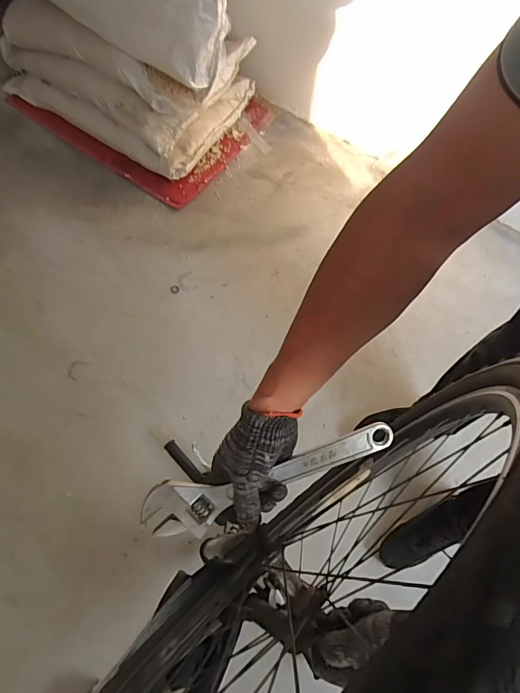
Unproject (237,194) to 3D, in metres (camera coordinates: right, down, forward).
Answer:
(-0.077, -0.514, 1.383)

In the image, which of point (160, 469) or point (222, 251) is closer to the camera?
point (160, 469)

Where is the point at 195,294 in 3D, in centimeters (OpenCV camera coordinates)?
(-20.0, -15.9, 126.6)

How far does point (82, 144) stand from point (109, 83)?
10.51 inches

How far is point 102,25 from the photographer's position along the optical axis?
3.425ft

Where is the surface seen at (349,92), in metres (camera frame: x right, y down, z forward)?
(0.314, -0.892, 1.434)

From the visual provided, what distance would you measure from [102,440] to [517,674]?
1.120 metres

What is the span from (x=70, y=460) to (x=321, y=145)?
1301 mm

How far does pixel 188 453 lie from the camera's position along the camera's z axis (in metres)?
1.069

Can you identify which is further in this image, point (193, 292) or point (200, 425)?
point (193, 292)

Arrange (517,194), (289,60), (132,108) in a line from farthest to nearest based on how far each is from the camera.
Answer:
(289,60) → (132,108) → (517,194)

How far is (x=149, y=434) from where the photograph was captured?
43.79 inches

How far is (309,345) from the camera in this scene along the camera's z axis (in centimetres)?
36.5

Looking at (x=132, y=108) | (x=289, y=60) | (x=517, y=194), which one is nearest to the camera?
(x=517, y=194)

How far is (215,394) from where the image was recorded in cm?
115.0

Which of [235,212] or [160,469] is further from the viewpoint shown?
[235,212]

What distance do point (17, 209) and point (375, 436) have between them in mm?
1372

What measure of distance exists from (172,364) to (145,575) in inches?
21.43

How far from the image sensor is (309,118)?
4.857 feet

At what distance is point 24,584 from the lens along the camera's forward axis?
3.301 ft

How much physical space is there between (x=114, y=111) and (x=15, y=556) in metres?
1.279

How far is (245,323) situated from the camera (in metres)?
1.220

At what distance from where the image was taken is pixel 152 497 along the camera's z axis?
0.442 meters
